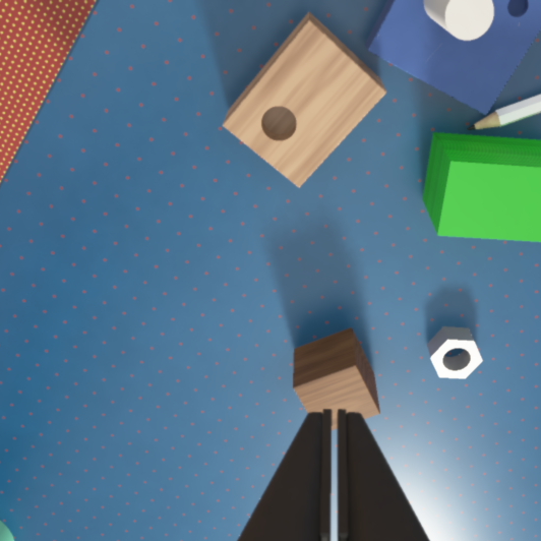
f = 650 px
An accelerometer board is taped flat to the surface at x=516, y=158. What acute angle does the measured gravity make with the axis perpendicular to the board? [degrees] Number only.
90
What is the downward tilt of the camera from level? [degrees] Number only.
62
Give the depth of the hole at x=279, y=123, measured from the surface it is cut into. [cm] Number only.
1.3
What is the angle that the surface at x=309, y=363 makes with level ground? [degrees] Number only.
90
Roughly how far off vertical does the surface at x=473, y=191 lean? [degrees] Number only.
90
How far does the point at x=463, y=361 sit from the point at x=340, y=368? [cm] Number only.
9.8
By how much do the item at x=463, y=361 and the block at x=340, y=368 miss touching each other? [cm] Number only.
4.4
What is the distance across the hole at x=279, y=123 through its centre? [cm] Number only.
1.9
